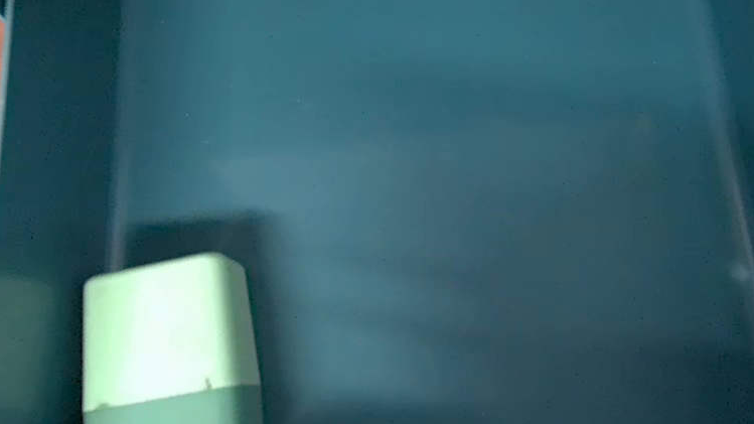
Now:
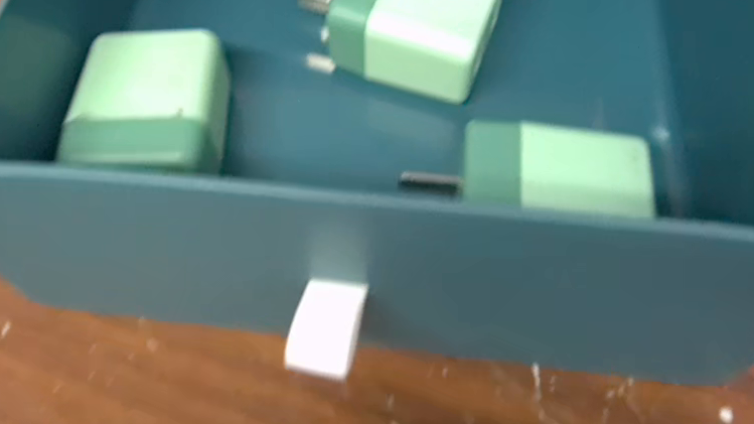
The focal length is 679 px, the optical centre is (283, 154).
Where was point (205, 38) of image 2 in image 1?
[209, 264]
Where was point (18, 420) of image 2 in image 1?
out of view
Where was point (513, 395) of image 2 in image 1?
out of view
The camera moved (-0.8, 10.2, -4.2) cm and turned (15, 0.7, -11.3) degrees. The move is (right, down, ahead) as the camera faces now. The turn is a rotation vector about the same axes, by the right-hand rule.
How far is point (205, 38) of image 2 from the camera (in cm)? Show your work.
Match in image 1: (209, 264)
Lens distortion: small, but non-square pixels can throw off triangulation
Depth by eye ≈ 20.6 cm
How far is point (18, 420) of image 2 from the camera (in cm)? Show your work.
Match in image 1: out of view, so can't triangulate
Depth by eye ≈ 18.0 cm
